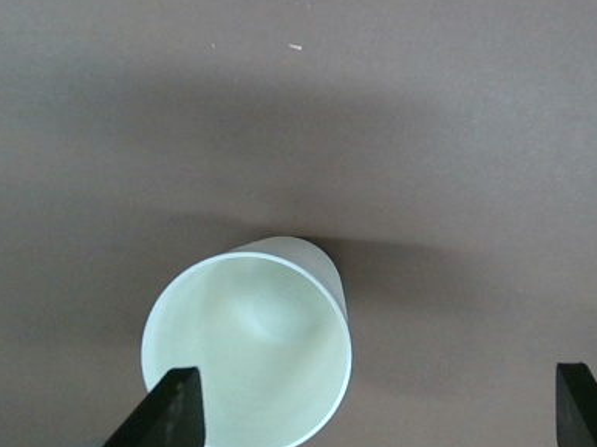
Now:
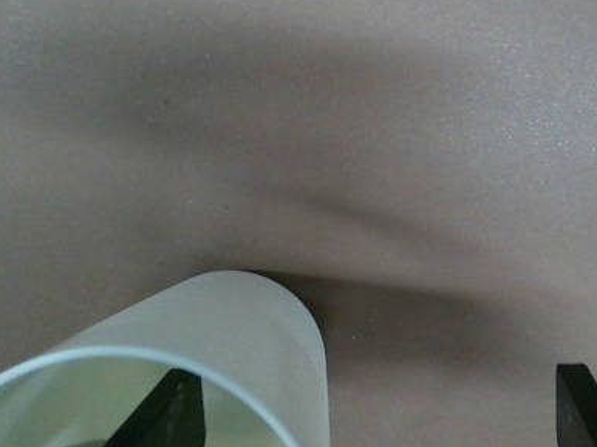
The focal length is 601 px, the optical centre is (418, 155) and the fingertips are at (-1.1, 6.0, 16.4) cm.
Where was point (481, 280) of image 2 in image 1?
[449, 238]
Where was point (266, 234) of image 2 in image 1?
[302, 213]
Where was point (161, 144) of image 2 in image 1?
[231, 161]
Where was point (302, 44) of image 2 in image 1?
[321, 97]
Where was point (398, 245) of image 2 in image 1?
[392, 218]
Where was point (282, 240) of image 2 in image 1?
[312, 216]
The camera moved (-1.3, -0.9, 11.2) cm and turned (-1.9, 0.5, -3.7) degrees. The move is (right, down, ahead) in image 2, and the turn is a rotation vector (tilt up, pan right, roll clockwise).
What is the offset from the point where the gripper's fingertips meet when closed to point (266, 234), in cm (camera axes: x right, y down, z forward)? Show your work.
In image 1: (302, 213)
Lens distortion: small
With the camera's turn undone = (302, 213) rotated by (1.9, -0.5, 3.7) degrees = (294, 185)
Parallax in y = 185 - 234 = -49 px
Pixels from centre = 185 - 155 = 30 px
Depth = (focal length · move down - pixels from centre · move ahead) / parallax = (601 · (-0.9) - 30 · 11.2) / (-49) = (-540.9 - 336) / (-49) = -876.9 / (-49) = 17.9 cm
Right of the camera = (x - centre x) · depth / focal length = (266 - 418) · 17.9 / 601 = -4.5 cm
Down from the camera = (y - centre y) · depth / focal length = (234 - 155) · 17.9 / 601 = 2.4 cm
Offset = (right, down, depth) - fingertips = (-4.5, 2.4, 17.9) - (-1.1, 6.0, 16.4) = (-3.4, -3.6, 1.5) cm
Would the fingertips close on that exact spot? no
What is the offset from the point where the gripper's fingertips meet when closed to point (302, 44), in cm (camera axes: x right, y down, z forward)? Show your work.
In image 1: (321, 97)
Lens distortion: small, but there's too little parallax to triangulate reliably
Estimated depth ≈ 17.6 cm
Right of the camera = (x - centre x) · depth / focal length = (302 - 418) · 17.6 / 601 = -3.4 cm
Down from the camera = (y - centre y) · depth / focal length = (44 - 155) · 17.6 / 601 = -3.3 cm
Offset = (right, down, depth) - fingertips = (-3.4, -3.3, 17.6) - (-1.1, 6.0, 16.4) = (-2.3, -9.3, 1.2) cm
Would the fingertips close on that exact spot? no
